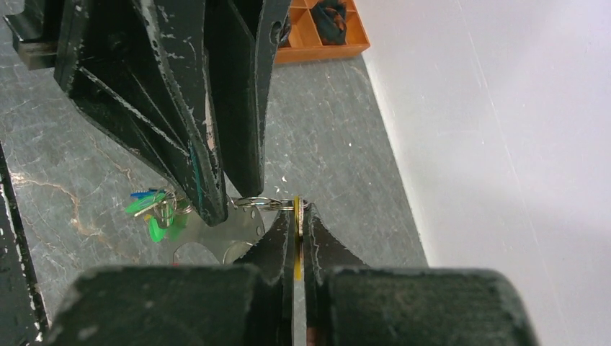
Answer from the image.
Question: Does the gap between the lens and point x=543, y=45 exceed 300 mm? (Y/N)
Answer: Y

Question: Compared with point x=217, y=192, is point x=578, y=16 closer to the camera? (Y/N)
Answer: N

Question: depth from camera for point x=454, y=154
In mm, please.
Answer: 703 mm

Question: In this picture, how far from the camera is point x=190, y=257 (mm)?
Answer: 426 mm

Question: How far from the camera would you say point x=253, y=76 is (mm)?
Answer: 127 mm

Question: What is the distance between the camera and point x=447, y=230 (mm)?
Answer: 749 mm

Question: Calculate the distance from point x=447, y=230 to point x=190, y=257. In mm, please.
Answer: 597 mm

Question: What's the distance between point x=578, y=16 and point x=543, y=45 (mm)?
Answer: 56 mm

